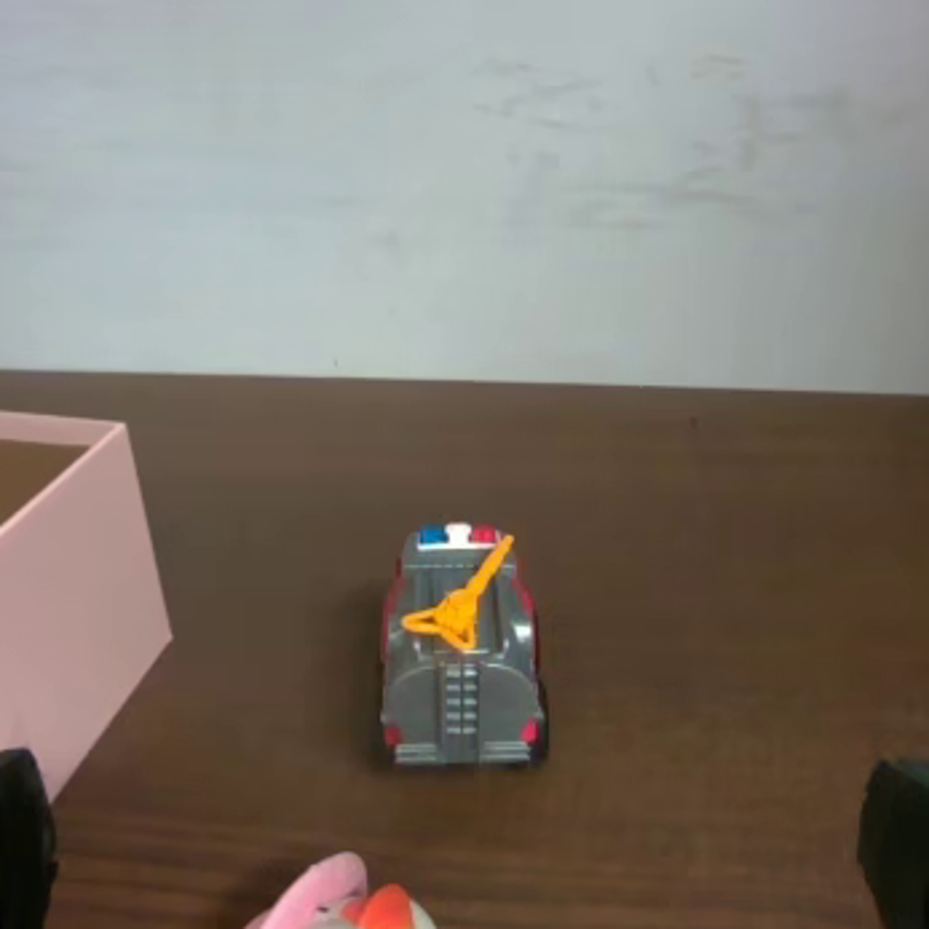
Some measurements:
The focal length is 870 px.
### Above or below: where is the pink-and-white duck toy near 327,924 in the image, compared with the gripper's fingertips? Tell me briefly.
The pink-and-white duck toy near 327,924 appears below the gripper's fingertips in the image.

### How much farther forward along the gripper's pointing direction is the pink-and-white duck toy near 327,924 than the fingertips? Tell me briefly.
Around 8 cm to go.

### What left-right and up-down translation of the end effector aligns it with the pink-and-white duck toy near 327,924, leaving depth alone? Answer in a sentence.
That's 4 cm to the left and 12 cm down.

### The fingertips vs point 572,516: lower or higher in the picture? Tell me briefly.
In the picture, the fingertips appear lower than point 572,516.

